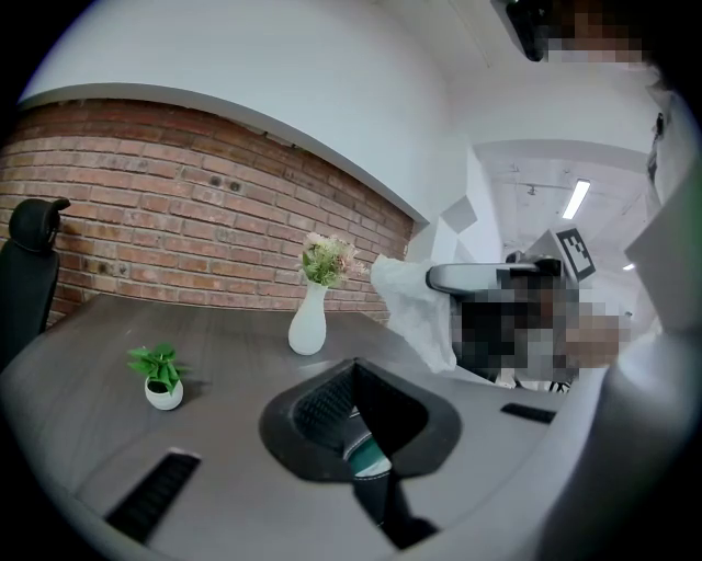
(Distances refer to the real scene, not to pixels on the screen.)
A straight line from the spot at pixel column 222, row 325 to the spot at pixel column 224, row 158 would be 567 millimeters long.
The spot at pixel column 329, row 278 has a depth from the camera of 383 millimeters.
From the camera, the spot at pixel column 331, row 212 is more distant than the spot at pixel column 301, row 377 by 400 millimeters.
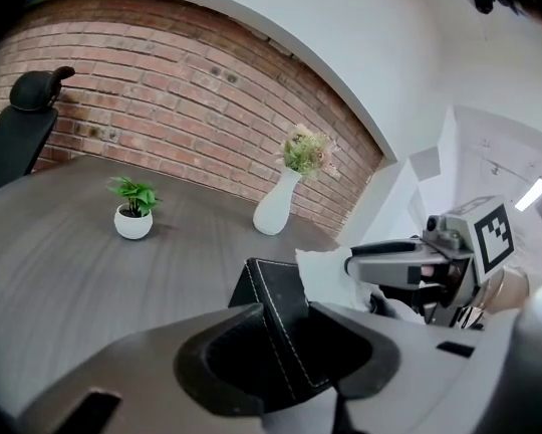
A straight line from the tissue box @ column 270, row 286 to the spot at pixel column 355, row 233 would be 1088 millimeters long.
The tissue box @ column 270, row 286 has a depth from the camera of 115 millimeters.
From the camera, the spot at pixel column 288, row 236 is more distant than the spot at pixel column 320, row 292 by 393 millimeters.
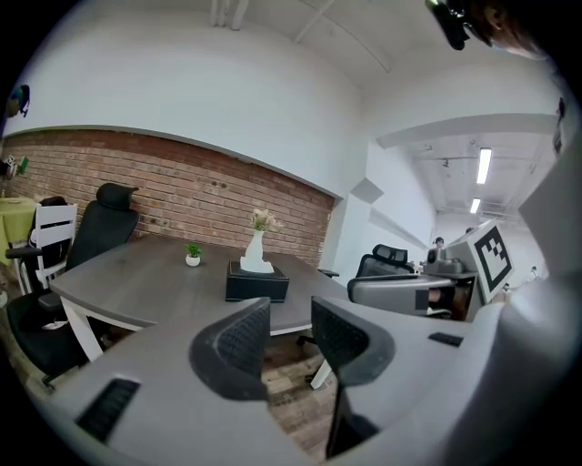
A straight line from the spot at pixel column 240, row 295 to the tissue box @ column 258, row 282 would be 71 millimeters long.
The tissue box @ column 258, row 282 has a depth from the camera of 418 millimeters.
